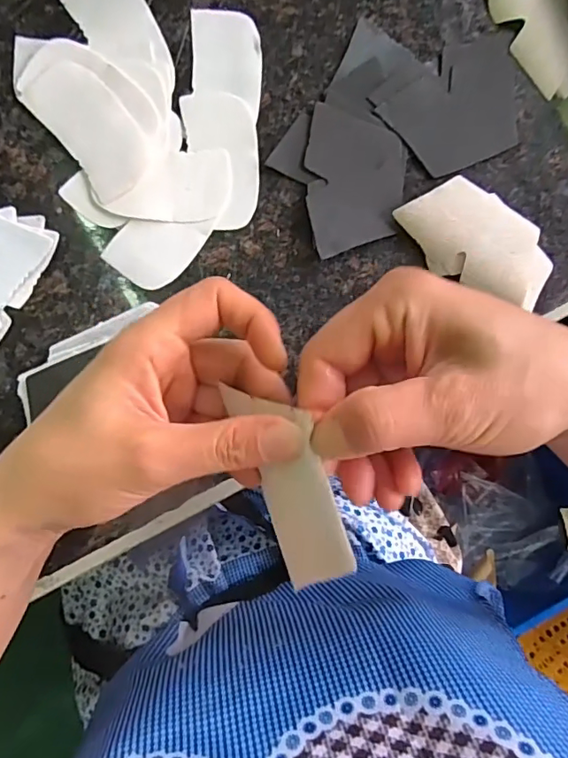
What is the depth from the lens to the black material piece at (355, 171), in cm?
33.4
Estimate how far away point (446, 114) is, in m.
0.34
